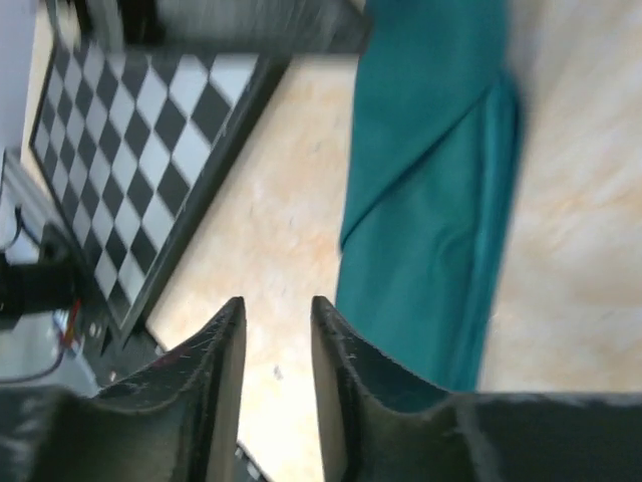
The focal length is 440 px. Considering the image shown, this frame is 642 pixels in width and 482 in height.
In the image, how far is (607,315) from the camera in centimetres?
18.5

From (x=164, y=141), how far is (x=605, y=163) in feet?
0.950

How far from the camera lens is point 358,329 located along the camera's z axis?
24.3 cm

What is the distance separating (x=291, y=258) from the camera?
29.1 centimetres

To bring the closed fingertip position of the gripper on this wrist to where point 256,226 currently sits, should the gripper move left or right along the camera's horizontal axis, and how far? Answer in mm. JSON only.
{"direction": "left", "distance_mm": 32}

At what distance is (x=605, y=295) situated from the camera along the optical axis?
0.185m

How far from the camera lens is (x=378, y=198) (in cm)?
23.0

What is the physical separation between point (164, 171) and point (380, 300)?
0.209m

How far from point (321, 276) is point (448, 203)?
98 mm

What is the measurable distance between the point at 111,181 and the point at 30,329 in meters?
0.371

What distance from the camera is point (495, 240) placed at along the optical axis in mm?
204

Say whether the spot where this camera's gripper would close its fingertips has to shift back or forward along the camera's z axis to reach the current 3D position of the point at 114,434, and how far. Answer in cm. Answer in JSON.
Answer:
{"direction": "back", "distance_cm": 10.9}

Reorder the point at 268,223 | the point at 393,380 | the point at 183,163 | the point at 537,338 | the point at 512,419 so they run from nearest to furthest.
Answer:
the point at 512,419
the point at 393,380
the point at 537,338
the point at 268,223
the point at 183,163

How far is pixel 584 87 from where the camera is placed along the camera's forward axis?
0.185m

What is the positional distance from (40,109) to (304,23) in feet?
1.609

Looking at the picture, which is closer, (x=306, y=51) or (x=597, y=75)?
(x=306, y=51)

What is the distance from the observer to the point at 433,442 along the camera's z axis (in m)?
0.037

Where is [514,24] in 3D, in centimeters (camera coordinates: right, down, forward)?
(8.6, -9.7, 19.9)

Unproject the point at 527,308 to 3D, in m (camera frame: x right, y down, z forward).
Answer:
(0.093, 0.031, 0.204)

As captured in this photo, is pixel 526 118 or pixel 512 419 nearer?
pixel 512 419

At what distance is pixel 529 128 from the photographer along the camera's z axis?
0.198 m

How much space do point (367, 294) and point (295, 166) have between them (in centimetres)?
9.9

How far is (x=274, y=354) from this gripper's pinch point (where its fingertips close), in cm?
17.0

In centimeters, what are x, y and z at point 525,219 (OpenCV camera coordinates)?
(9.2, -1.0, 20.2)

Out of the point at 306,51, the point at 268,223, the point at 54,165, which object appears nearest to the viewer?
the point at 306,51

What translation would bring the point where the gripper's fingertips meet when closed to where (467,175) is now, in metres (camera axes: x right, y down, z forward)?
(0.081, -0.051, 0.054)

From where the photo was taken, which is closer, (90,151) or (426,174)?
(426,174)
